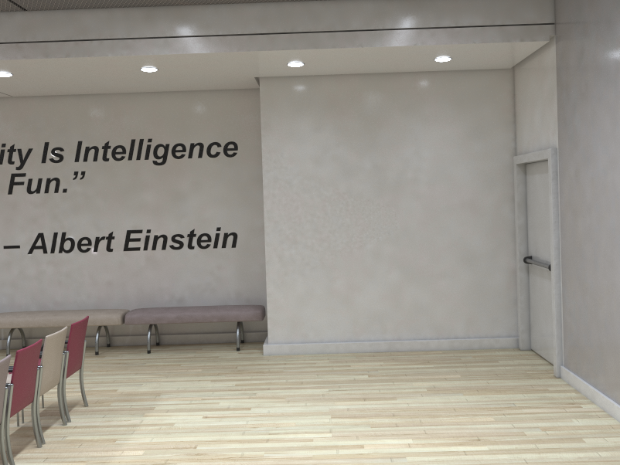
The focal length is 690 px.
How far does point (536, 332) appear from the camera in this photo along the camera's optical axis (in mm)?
8210

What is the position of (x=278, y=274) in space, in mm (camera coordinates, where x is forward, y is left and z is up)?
(8702, 396, -531)

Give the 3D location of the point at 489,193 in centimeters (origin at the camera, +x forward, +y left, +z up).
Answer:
(860, -226, 49)

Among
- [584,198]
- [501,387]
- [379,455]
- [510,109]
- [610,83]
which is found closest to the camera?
[379,455]

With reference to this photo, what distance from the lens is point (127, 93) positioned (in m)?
9.47

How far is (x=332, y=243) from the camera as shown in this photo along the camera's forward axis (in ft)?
28.4

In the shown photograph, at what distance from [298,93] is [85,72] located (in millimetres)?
2553

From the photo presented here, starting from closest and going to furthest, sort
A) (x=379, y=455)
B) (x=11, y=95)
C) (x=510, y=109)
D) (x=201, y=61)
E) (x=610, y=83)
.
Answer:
1. (x=379, y=455)
2. (x=610, y=83)
3. (x=201, y=61)
4. (x=510, y=109)
5. (x=11, y=95)

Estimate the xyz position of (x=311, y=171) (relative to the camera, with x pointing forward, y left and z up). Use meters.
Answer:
(8.62, -0.02, 0.77)

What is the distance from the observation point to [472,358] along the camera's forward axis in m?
8.16

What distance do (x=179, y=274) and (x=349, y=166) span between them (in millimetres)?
2872

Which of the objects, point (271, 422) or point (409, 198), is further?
point (409, 198)

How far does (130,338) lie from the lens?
31.4 feet

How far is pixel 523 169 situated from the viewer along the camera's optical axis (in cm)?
838

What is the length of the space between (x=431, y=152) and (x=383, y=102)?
0.87 meters

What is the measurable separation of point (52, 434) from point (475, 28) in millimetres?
5582

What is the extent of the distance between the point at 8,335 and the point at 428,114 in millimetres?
6513

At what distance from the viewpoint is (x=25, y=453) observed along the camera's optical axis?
5.53 m

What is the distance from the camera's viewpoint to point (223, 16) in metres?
7.04

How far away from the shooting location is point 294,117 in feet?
28.2

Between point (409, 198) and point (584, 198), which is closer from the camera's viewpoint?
point (584, 198)

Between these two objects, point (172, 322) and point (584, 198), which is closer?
point (584, 198)

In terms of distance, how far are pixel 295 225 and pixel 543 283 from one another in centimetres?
304
